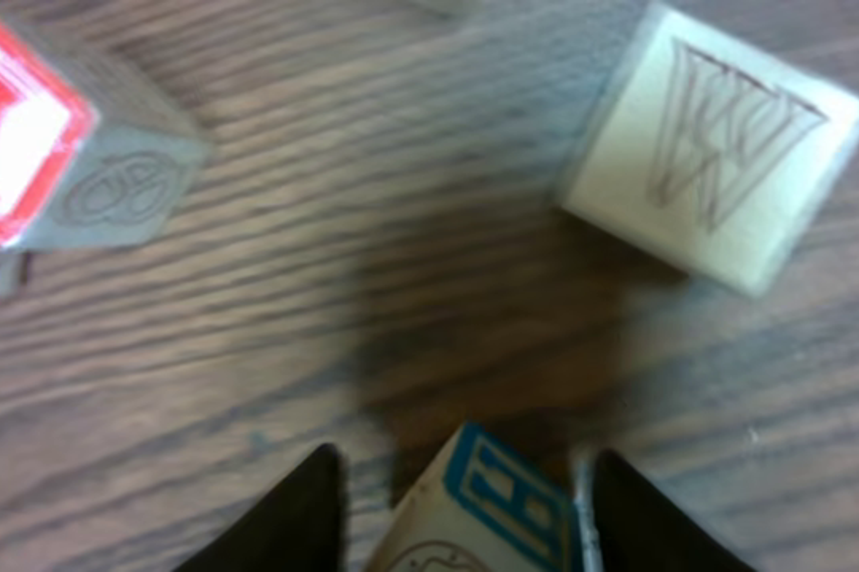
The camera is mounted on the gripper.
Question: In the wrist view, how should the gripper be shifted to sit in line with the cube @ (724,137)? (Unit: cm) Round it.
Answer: 3 right, 6 up

